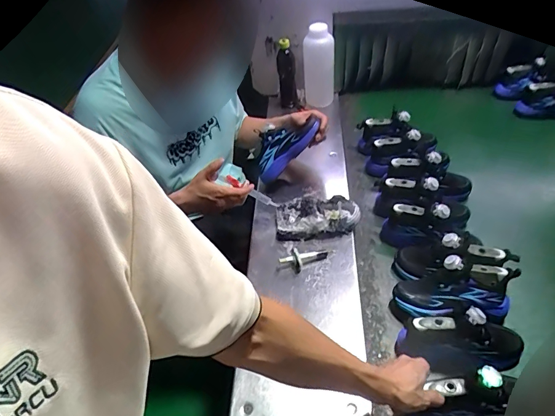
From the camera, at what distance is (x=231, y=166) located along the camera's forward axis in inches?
47.97

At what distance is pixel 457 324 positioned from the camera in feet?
2.200

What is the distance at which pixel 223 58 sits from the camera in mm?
1244

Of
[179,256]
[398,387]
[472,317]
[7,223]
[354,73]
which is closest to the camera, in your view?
[7,223]

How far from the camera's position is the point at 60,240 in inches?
8.48

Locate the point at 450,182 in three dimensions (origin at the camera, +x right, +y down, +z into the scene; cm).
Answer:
(42.2, -6.2, 97.0)

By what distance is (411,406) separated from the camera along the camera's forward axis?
524 mm

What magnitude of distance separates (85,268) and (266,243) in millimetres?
729

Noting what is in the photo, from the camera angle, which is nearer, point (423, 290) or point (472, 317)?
point (472, 317)

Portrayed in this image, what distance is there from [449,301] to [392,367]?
9.45 inches

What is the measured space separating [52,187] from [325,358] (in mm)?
349

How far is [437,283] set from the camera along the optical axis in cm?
76.5

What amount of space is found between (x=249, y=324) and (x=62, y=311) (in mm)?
183

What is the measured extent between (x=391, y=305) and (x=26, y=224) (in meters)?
0.726

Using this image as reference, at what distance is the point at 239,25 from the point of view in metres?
1.256

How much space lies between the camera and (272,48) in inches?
50.30

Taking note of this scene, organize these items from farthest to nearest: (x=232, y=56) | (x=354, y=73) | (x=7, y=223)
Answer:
(x=354, y=73) → (x=232, y=56) → (x=7, y=223)

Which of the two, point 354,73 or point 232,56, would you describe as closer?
point 232,56

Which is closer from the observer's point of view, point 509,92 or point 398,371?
point 398,371

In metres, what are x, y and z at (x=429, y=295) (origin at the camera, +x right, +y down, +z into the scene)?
(0.291, 0.168, 0.761)

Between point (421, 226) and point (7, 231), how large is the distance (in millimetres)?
805

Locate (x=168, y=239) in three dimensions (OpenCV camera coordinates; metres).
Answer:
(-0.080, 0.023, 0.290)

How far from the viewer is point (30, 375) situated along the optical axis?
0.218m
